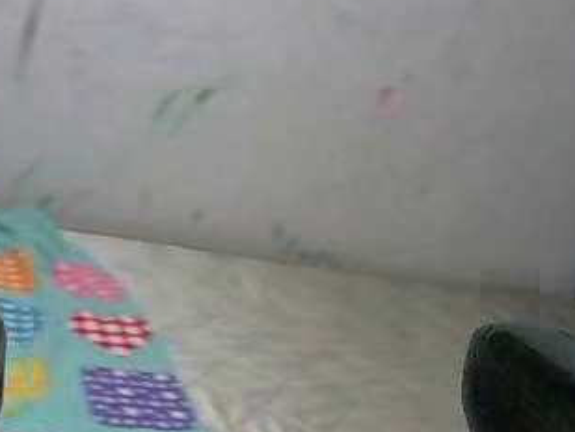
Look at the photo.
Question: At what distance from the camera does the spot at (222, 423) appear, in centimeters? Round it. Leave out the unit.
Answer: 92

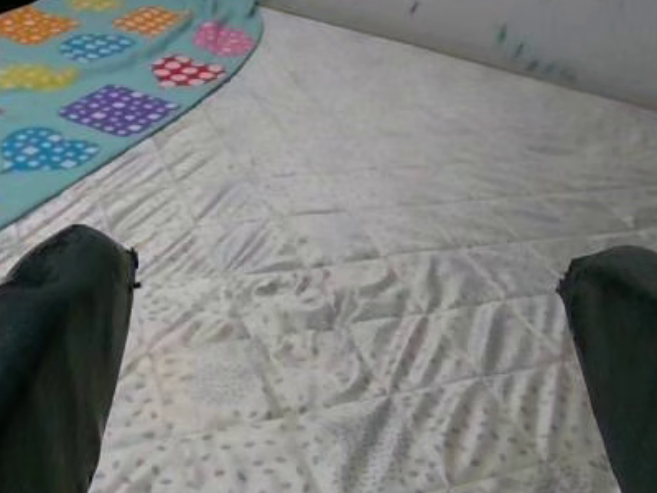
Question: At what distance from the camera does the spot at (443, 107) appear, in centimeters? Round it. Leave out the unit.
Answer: 109

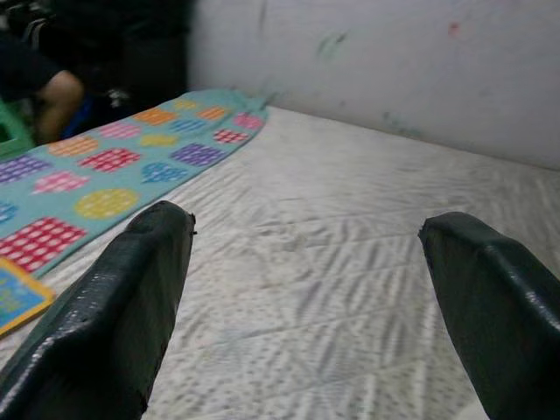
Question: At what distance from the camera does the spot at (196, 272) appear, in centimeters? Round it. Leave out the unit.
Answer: 65

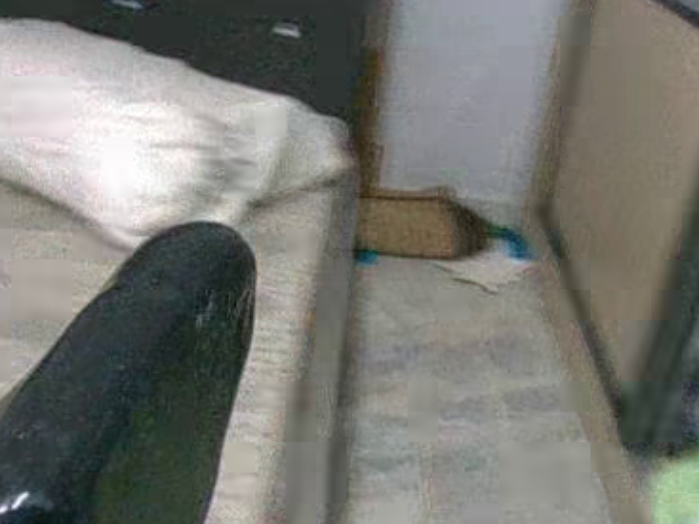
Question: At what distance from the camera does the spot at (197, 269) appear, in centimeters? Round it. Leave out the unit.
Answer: 9

